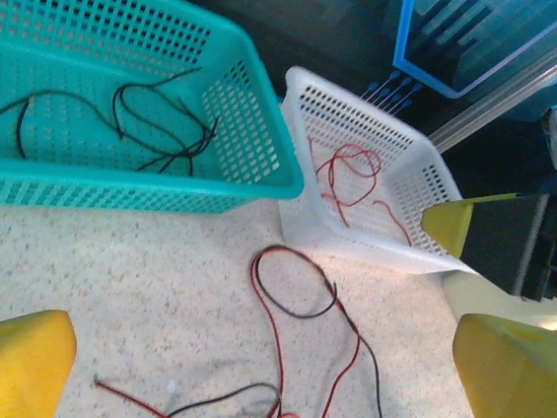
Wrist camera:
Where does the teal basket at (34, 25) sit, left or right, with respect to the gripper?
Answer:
left
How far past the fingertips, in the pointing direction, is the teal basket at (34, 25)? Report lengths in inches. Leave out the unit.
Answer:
14.2
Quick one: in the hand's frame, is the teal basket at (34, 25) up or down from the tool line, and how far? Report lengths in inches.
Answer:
1.9 up
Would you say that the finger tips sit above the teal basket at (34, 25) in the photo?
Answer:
no
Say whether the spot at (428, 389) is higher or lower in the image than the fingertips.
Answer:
lower
